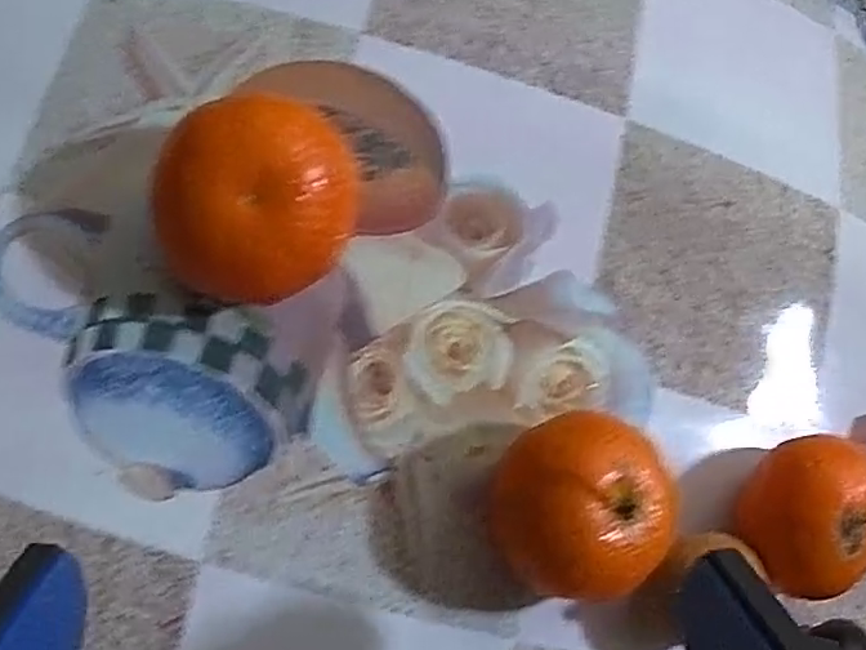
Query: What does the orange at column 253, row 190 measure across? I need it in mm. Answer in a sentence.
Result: In reality, the orange at column 253, row 190 is 38 millimetres wide.
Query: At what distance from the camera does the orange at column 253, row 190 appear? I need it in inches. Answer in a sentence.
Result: The distance from the camera to the orange at column 253, row 190 is 5.3 inches.
